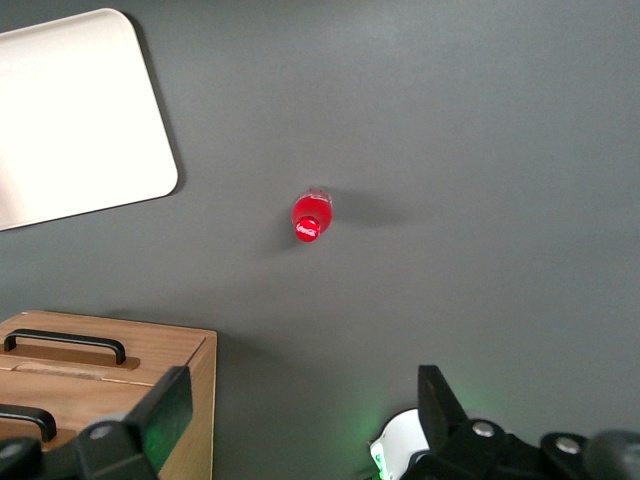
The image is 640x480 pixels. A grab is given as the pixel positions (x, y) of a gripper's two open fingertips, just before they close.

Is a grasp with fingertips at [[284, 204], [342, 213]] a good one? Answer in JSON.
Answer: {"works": false, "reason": "slips"}

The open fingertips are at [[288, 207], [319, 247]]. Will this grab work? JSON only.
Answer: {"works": true}

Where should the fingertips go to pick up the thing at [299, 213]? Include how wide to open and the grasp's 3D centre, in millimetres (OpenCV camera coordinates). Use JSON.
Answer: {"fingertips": [[282, 240], [333, 201]], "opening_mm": 76, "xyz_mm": [-20, -22, 453]}

